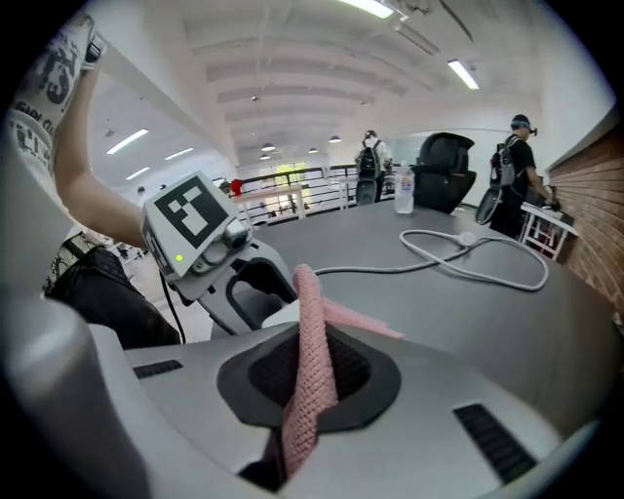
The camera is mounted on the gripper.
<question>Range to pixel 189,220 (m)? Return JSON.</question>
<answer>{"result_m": 0.102}</answer>
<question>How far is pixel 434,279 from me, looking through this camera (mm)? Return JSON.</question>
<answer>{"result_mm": 210}</answer>
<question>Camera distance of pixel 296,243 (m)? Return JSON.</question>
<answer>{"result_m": 0.404}</answer>
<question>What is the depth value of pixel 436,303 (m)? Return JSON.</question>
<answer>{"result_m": 0.169}</answer>
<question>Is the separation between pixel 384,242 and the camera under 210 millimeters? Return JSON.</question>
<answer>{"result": false}</answer>
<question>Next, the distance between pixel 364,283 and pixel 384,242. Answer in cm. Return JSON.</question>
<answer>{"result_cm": 16.3}</answer>
